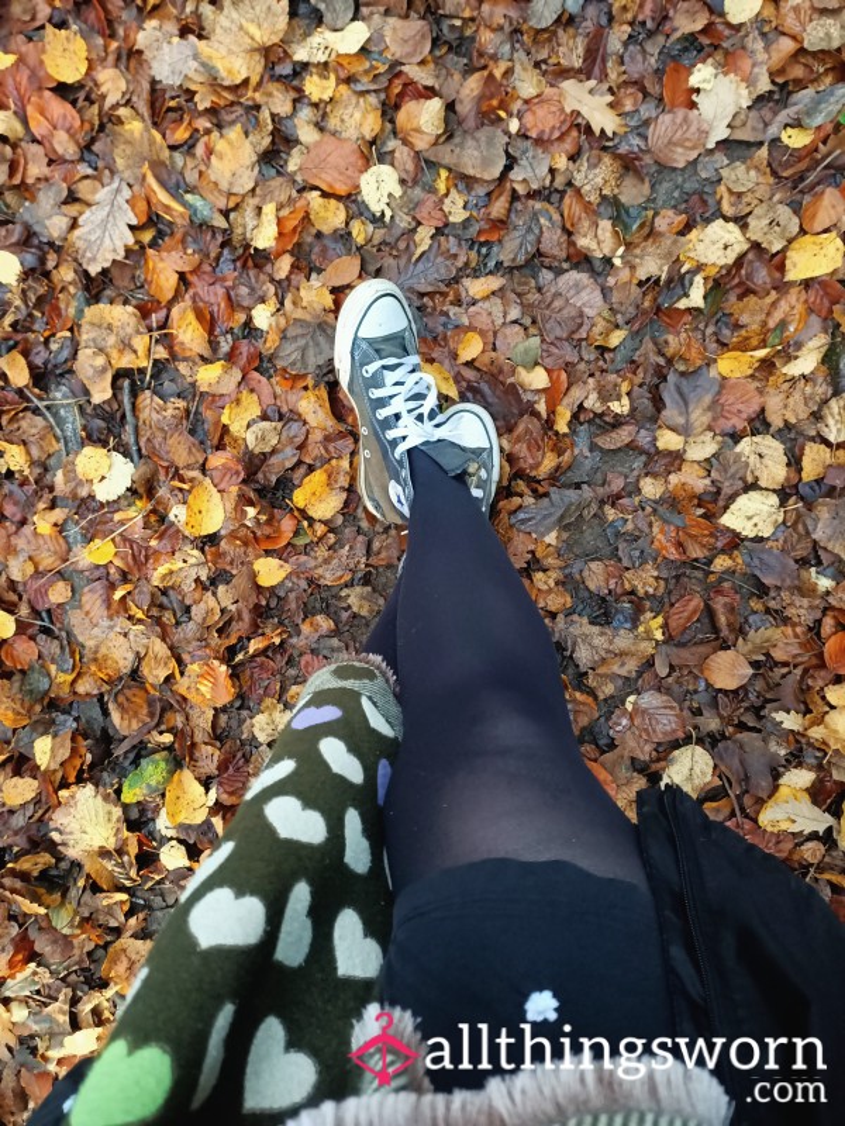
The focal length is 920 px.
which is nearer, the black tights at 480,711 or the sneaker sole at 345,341 The nearer one is the black tights.
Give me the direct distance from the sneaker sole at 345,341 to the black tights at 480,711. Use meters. Close to 0.439 m.
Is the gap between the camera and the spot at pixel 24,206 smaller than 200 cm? yes
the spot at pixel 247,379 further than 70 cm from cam yes
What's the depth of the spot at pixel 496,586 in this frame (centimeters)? Approximately 82.8 cm.
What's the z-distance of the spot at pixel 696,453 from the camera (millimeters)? I'd estimate 962 mm.
